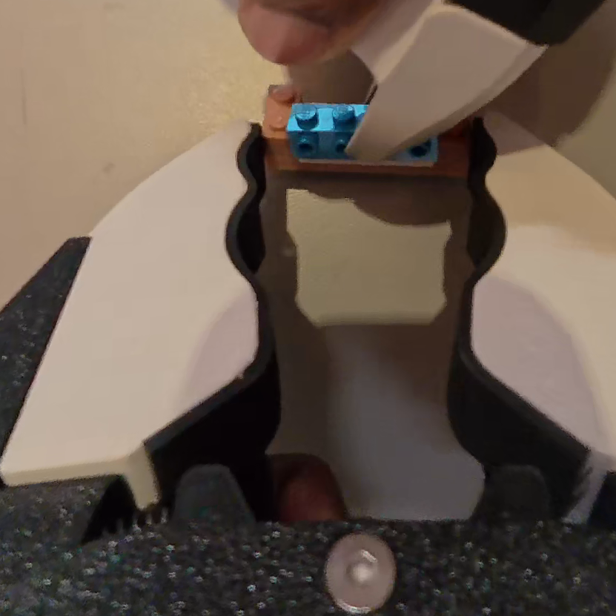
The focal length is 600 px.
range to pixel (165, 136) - 158 millimetres
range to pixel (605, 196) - 94 millimetres
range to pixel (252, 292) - 85 millimetres
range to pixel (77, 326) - 83 millimetres
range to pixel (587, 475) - 66 millimetres
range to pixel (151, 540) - 60 millimetres
